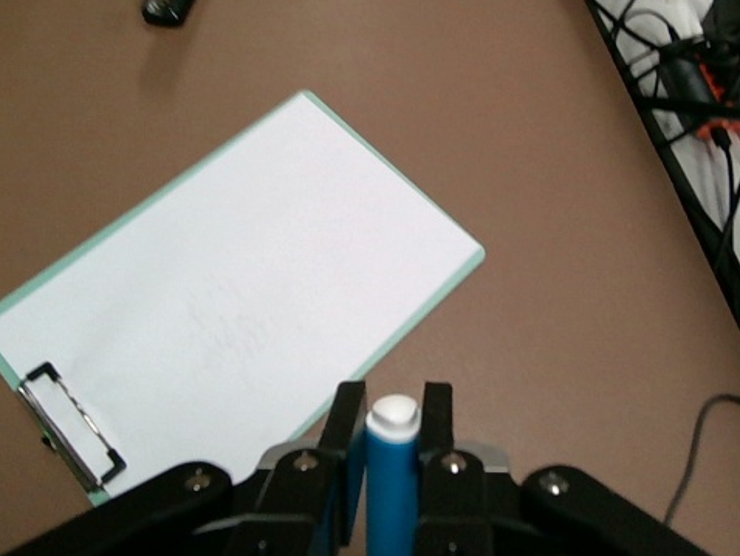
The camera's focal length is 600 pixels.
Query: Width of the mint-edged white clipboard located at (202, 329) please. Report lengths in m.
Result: about 0.305 m
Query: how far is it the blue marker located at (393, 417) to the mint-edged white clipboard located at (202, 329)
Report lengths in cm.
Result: about 31.1 cm
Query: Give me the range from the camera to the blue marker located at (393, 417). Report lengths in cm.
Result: about 16.3 cm
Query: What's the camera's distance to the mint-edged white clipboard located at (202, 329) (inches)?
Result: about 16.9 in
